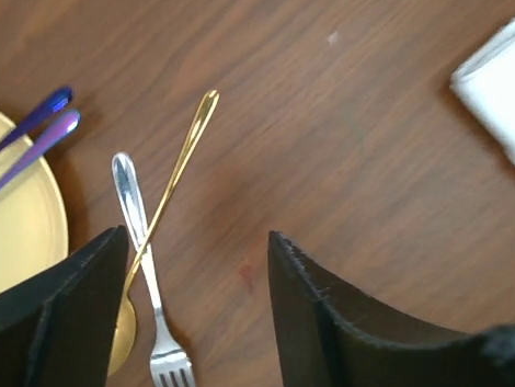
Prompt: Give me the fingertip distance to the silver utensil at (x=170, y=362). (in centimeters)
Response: 18.0 centimetres.

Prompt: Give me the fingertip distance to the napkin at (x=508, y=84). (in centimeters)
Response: 23.5 centimetres.

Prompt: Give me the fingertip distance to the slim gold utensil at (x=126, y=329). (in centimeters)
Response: 17.6 centimetres.

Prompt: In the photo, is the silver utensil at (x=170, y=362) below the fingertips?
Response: Yes.

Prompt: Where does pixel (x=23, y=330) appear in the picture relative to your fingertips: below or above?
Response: Below.

